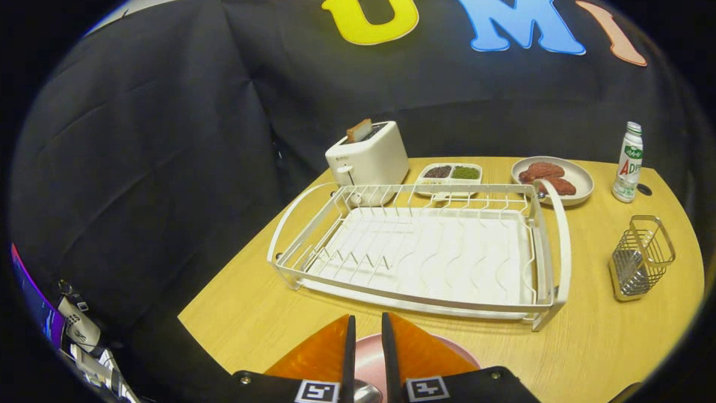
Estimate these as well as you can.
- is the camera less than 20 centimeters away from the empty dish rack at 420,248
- No.
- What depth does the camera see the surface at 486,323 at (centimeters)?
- 23.8 centimeters.
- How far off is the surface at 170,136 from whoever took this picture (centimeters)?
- 63.2 centimeters.
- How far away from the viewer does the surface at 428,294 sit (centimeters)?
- 31.1 centimeters.
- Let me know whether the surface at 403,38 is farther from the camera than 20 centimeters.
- Yes.
